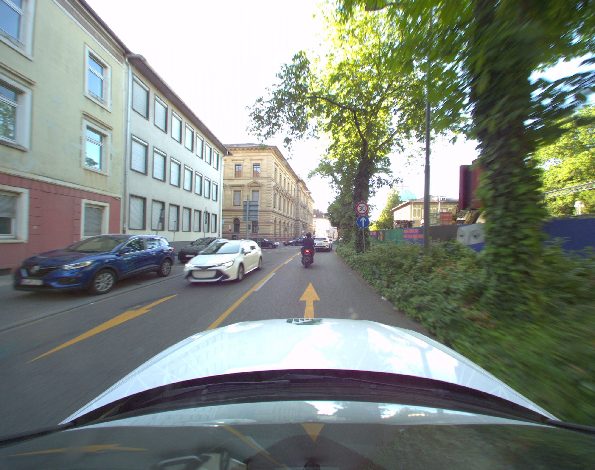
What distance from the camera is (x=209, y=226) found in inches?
911

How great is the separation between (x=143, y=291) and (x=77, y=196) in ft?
23.2

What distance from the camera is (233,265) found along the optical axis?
7528 millimetres

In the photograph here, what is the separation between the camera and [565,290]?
3.47m

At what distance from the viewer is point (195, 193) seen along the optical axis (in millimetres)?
20272

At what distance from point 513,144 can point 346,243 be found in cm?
1724

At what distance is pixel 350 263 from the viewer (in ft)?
35.4

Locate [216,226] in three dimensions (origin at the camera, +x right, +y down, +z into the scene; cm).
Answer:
(-959, -83, 2499)

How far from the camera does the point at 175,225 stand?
17.5m

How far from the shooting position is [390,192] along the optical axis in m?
73.0

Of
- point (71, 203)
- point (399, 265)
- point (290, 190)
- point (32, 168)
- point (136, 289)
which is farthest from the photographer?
point (290, 190)

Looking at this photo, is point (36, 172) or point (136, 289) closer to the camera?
point (136, 289)

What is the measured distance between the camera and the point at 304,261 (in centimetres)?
1041

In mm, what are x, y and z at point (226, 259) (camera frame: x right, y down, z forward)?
(-2557, 856, 7587)

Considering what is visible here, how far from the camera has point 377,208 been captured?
12494mm

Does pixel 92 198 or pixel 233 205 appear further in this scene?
pixel 233 205

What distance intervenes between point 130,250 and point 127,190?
25.9ft

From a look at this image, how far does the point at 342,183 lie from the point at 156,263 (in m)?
9.80

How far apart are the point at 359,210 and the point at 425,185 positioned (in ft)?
12.6

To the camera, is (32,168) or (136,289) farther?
(32,168)

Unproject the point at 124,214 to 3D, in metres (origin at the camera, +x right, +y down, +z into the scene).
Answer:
(-9.80, -1.07, 12.32)

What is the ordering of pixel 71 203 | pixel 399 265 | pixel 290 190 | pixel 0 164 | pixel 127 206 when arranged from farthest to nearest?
pixel 290 190
pixel 127 206
pixel 71 203
pixel 0 164
pixel 399 265

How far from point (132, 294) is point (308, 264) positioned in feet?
22.3
